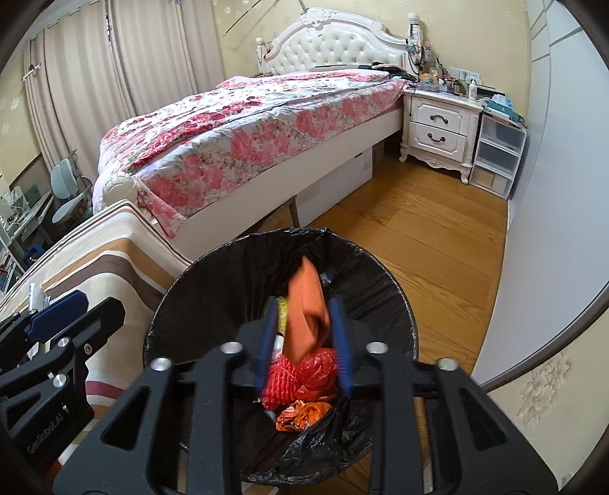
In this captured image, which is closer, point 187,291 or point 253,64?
point 187,291

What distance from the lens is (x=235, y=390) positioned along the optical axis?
0.197ft

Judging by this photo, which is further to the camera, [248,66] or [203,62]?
[248,66]

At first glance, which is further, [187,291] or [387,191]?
[387,191]

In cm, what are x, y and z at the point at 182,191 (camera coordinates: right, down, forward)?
(-33.1, -14.6, 55.8)

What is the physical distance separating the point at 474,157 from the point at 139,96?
318.7 cm

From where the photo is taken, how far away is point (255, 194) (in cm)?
77.2

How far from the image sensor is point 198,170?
22.37 inches

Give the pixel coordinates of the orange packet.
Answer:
(306,312)

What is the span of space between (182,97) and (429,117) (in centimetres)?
263.8

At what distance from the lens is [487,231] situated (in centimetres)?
95.6

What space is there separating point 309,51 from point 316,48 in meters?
0.095

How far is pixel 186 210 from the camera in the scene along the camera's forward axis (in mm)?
595

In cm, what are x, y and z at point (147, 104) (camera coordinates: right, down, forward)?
(-178.4, -160.1, 184.6)

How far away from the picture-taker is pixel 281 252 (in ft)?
0.957

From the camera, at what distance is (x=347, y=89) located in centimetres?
89.3

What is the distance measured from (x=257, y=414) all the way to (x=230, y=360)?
0.733 feet

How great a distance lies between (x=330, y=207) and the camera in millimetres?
1218
